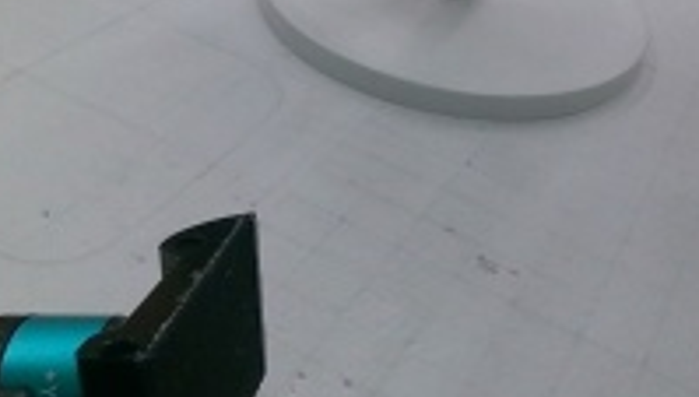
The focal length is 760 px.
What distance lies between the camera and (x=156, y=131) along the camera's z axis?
31.4 cm

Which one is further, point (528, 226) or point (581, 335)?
point (528, 226)

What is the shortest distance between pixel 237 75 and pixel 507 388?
0.623 feet

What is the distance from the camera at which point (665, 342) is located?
0.836ft

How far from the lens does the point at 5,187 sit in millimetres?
282

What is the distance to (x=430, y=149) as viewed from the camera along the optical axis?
323mm

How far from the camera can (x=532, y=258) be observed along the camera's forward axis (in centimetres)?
28.0

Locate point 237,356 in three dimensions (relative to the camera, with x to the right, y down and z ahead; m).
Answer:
(-0.014, 0.020, 0.097)

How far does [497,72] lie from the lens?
35.1 cm

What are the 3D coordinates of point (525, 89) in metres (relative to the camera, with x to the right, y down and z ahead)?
(0.080, -0.049, 0.341)

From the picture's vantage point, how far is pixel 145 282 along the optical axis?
255 mm

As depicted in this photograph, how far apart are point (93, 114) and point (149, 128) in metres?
0.02

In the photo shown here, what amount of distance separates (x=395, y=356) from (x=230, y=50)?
0.604 ft

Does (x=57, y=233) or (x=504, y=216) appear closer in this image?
(x=57, y=233)

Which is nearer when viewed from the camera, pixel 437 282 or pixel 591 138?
pixel 437 282

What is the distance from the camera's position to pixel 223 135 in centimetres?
31.6

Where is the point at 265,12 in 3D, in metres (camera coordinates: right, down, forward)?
(-0.040, -0.091, 0.383)

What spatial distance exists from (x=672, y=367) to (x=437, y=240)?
3.69 inches

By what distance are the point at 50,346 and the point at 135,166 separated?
0.22 m

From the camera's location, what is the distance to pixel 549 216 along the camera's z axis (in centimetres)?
29.8

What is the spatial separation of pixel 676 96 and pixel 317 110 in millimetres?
184

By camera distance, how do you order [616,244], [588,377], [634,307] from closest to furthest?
[588,377] < [634,307] < [616,244]

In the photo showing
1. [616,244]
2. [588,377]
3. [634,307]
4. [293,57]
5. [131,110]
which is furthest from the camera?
[293,57]
